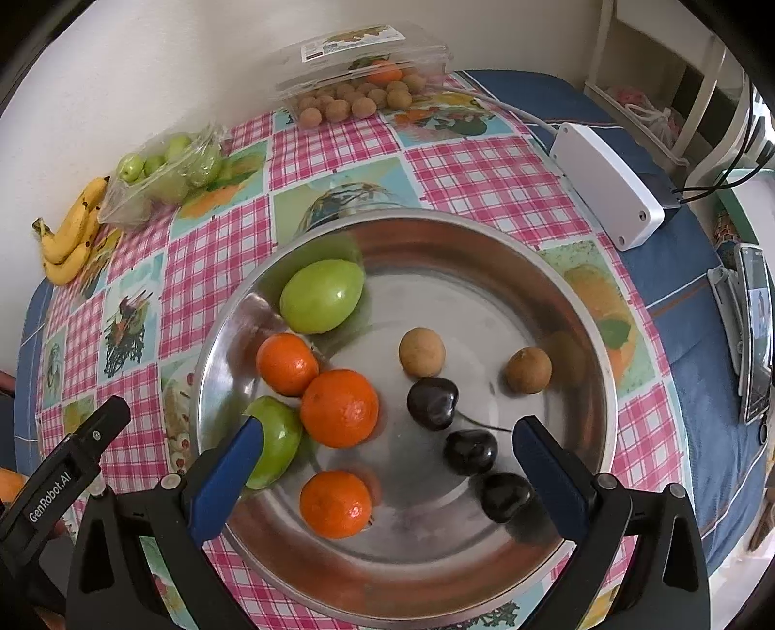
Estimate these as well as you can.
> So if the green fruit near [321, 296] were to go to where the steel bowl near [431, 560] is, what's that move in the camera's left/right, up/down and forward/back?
right by 6.1 cm; down by 15.0 cm; back by 2.7 cm
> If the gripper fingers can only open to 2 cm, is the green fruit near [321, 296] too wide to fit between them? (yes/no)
yes
